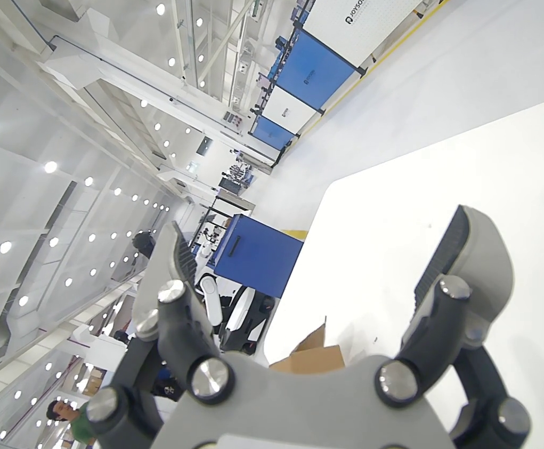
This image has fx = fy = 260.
Checking: how far is point x=419, y=67 from my camera right now? 207 centimeters.
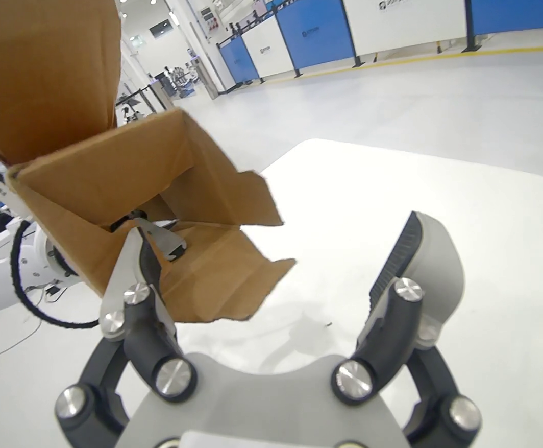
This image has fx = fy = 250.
Checking: how far is point x=31, y=194 from my camera right now? 8 centimeters.
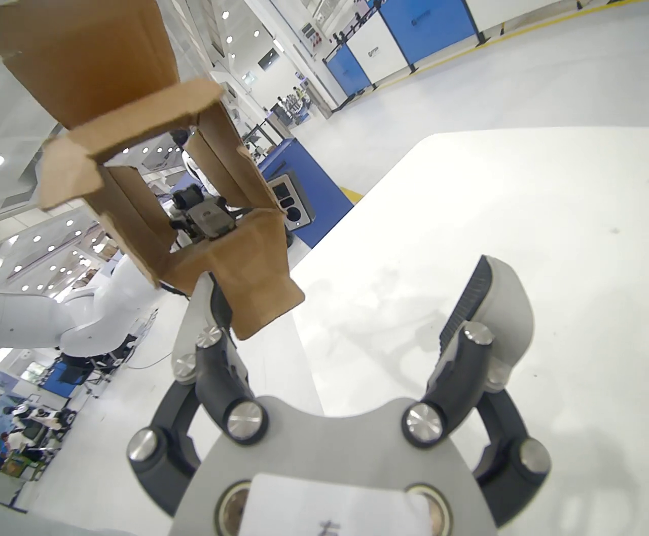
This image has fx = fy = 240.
Checking: how far is point x=563, y=248 from my camera right now? 28 centimeters.
